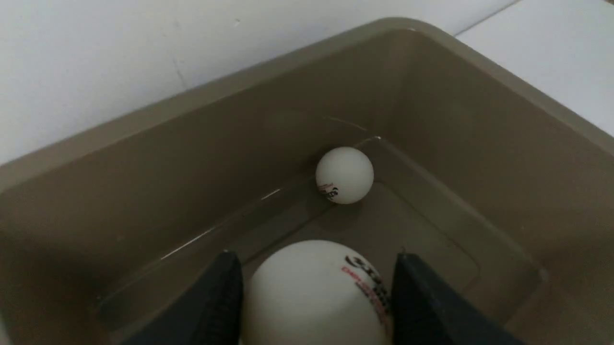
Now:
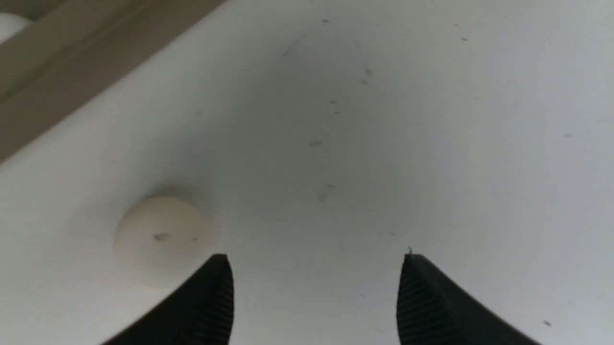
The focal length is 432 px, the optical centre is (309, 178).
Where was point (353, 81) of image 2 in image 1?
out of view
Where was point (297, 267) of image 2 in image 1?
out of view
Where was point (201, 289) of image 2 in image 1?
on the gripper
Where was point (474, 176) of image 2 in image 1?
out of view
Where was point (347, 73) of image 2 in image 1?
out of view
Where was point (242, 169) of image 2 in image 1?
out of view
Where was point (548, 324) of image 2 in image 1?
out of view
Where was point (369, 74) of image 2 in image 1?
out of view
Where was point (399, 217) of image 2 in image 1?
out of view
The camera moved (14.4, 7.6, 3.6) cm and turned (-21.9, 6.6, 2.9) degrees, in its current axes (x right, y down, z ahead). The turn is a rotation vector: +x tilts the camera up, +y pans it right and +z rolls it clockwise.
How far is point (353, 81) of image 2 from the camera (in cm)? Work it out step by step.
In image 1: out of view, so can't triangulate
Depth ≈ 26.3 cm
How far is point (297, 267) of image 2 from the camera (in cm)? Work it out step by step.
In image 1: out of view, so can't triangulate
Depth ≈ 21.8 cm
